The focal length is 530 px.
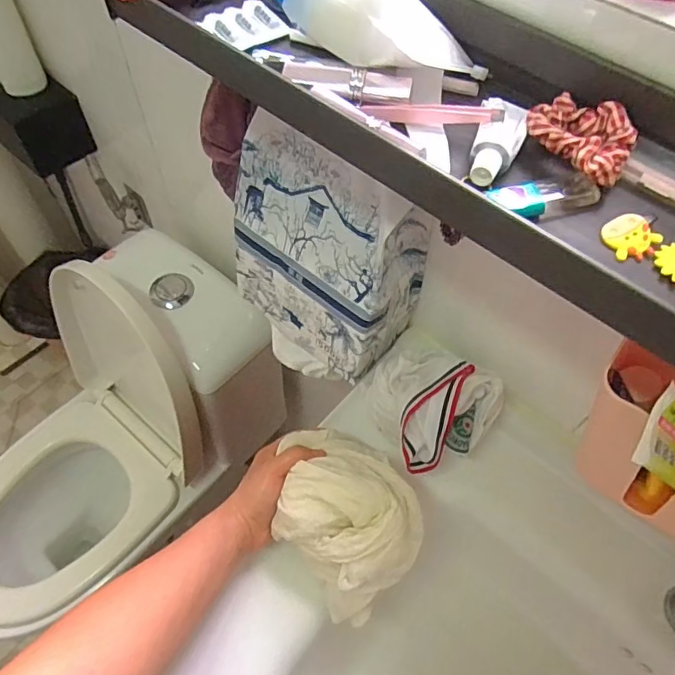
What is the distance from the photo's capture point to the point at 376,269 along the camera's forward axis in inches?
20.29

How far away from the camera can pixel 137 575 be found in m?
0.410

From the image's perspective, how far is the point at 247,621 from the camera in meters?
0.509

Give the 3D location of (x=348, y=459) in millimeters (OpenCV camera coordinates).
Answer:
(10, 115, 495)

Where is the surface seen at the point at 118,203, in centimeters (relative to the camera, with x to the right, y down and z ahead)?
(-42.8, -26.2, 103.0)

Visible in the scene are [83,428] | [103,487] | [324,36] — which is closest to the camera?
[324,36]

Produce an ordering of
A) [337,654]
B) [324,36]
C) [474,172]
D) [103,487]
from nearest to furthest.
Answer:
[474,172]
[324,36]
[337,654]
[103,487]

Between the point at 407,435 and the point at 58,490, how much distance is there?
88.1cm

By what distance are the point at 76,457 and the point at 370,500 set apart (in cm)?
86.1

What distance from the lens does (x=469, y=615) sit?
58.7 centimetres

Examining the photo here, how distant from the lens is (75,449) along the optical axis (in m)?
1.091

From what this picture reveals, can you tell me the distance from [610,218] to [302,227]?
309 mm

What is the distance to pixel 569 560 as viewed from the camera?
1.896 feet

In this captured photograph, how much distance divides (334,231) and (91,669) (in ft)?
1.330

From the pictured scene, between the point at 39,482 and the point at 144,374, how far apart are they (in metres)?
0.296

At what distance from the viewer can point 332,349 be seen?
628mm

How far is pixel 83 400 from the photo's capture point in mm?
1077

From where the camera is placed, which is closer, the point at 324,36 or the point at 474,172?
the point at 474,172

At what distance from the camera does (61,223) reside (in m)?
1.464

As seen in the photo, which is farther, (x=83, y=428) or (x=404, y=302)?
(x=83, y=428)

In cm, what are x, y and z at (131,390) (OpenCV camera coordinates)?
(-42.0, 10.8, 107.4)

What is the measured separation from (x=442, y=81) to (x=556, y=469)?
0.430 metres

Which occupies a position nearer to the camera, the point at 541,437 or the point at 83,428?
the point at 541,437
